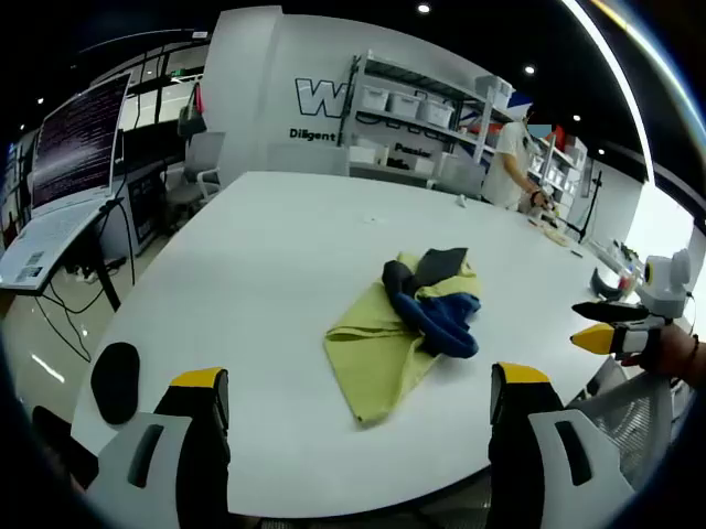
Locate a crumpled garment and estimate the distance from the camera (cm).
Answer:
(417, 323), 26.3 cm

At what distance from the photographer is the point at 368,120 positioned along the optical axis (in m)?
2.430

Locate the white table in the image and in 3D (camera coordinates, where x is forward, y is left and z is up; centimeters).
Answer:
(265, 265), at (37.0, 15.6, -0.1)

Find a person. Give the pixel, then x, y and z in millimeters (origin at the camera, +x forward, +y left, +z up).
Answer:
(513, 165), at (1185, -1015, 644)

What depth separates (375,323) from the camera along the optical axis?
0.963ft

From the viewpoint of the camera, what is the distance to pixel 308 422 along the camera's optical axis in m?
0.173

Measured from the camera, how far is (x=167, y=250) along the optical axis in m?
0.347

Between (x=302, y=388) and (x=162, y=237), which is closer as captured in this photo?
(x=302, y=388)

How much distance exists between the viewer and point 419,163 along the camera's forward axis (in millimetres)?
2362

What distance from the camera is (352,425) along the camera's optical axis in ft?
0.581

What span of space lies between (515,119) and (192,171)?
3699mm

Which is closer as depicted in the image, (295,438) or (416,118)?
(295,438)

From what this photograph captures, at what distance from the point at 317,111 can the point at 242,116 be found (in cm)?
85.5

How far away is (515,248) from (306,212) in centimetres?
70.2

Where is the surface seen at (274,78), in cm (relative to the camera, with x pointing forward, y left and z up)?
(186.1, 93.5, 206.0)

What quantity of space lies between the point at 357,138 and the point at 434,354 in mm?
2426

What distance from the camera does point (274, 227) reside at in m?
0.494

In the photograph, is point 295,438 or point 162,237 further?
point 162,237

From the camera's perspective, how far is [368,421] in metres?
0.182

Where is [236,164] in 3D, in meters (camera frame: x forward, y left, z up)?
(2.207, 1.370, 1.121)
